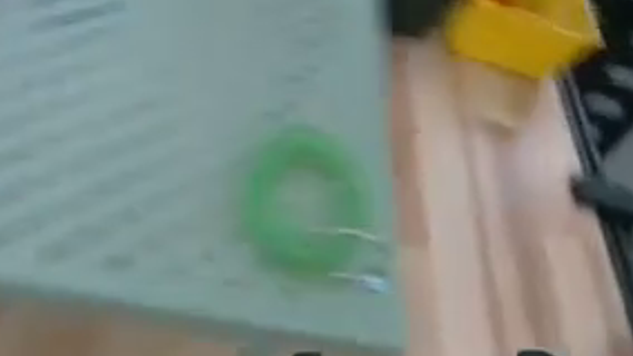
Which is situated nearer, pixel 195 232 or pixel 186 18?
pixel 195 232

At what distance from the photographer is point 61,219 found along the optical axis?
0.20 m

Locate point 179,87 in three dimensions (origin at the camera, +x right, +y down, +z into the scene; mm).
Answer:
(-46, -30, 254)

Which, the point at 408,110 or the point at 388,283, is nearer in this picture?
the point at 388,283

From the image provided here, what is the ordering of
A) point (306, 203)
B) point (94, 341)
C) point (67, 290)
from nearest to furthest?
point (67, 290) < point (306, 203) < point (94, 341)

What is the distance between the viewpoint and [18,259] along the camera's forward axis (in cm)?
19.3

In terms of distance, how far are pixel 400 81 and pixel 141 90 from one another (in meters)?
0.32

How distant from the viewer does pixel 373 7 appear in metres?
0.33

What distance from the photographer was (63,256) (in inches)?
7.78

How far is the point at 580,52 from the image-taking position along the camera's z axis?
0.57 metres

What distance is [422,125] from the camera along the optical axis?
1.683ft

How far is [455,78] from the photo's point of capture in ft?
1.85

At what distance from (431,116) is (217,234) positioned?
330 millimetres

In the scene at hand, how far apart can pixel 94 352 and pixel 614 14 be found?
0.64 meters

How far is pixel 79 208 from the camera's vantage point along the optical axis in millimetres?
209

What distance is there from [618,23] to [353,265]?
0.64 metres

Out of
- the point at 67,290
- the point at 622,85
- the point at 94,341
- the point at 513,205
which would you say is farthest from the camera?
the point at 622,85

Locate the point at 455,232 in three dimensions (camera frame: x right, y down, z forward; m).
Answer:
(0.089, 0.035, 0.456)

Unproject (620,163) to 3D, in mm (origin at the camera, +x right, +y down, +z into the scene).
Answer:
(926, -44, 2157)

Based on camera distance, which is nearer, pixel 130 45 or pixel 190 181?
pixel 190 181

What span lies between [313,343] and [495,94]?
0.40 m

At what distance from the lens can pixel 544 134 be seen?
1.835 ft

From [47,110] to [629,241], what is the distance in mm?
424
